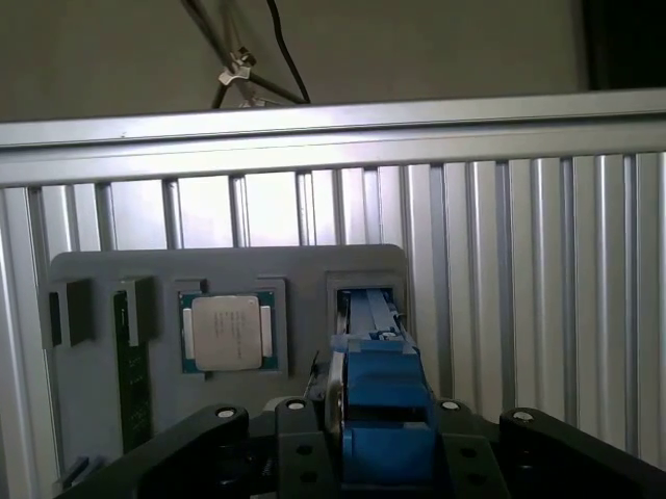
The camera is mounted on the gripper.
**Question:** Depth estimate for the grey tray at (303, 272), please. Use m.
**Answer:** 0.233

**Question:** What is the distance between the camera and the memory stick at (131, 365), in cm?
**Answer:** 22.2

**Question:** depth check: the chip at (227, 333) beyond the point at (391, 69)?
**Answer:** No

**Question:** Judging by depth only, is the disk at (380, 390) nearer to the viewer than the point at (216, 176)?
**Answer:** Yes

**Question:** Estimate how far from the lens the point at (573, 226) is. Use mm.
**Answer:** 254

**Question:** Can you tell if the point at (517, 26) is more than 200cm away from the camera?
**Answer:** No

